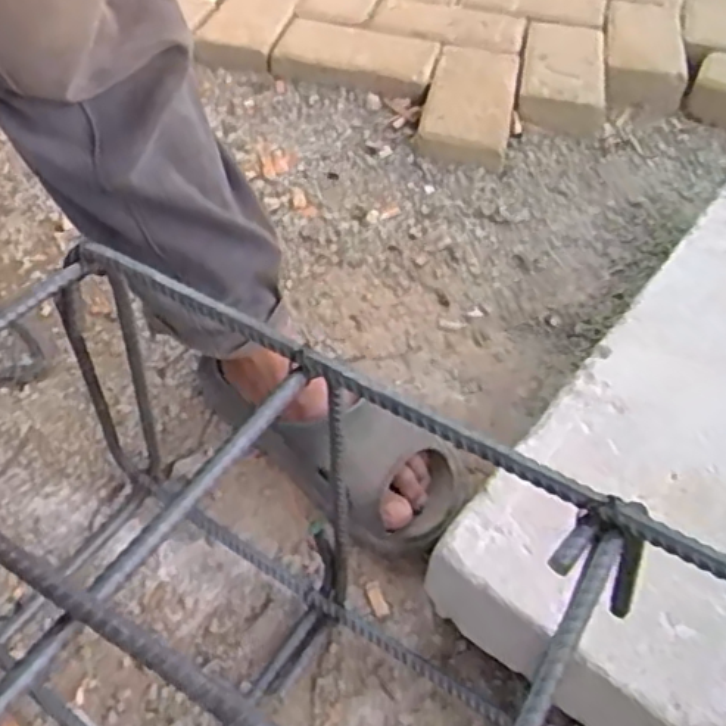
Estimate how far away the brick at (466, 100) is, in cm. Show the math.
Opposite edges: (478, 49), (458, 163)
Real size ≈ 14.6 cm
Size in the image = √((478 − 458)² + (163 − 49)²) = 116 px
Focal length ≈ 840 px
Depth = focal length × real size ÷ size in the image = 840 × 14.6 ÷ 116 = 105.7 cm
